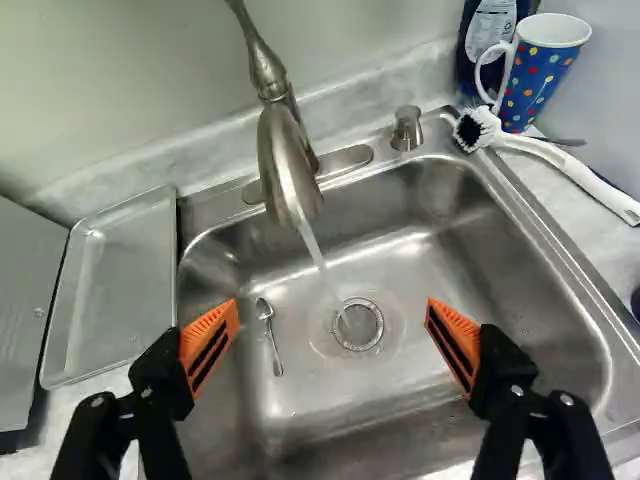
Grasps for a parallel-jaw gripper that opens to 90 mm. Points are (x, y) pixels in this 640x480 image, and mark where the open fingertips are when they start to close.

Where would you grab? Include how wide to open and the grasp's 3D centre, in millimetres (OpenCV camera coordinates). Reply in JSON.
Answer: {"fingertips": [[388, 128], [427, 128]], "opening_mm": 66, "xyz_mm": [138, -214, 421]}

